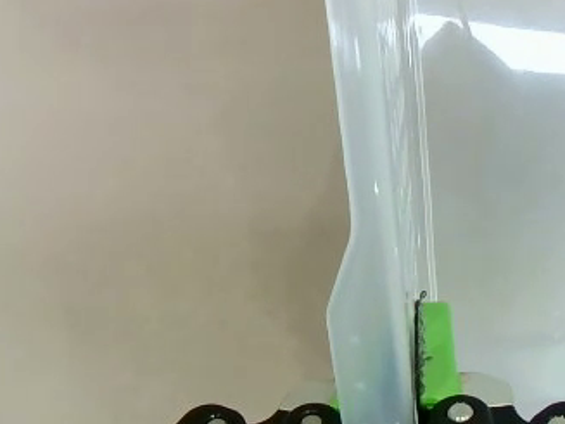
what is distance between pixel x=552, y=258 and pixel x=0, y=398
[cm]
25.3cm
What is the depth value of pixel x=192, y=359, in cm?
23.6cm
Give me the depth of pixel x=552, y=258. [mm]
183mm
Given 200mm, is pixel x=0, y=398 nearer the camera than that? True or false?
False
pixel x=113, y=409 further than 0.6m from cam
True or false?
False
